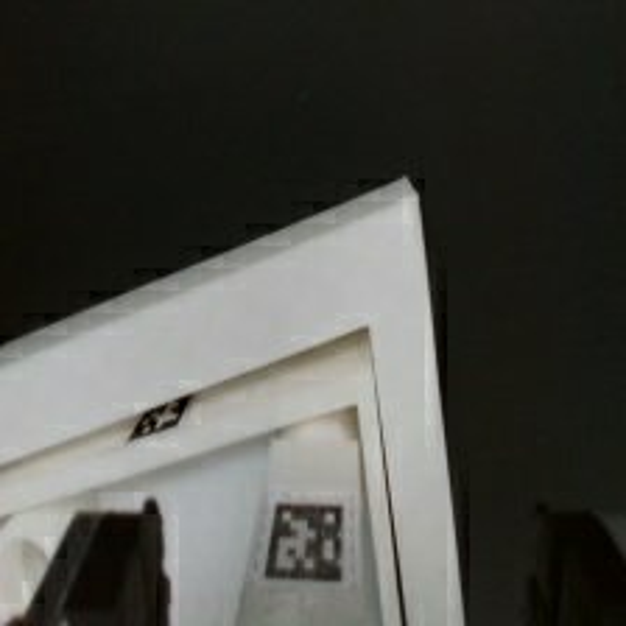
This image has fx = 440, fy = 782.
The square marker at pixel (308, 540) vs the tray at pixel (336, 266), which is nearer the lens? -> the square marker
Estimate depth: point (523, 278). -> 16.6 cm
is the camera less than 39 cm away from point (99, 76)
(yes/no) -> yes
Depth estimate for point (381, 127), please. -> 16.1 cm
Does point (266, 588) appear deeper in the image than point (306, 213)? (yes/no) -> no
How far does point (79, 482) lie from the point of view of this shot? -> 15.8 cm
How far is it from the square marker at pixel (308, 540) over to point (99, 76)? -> 12.4 cm
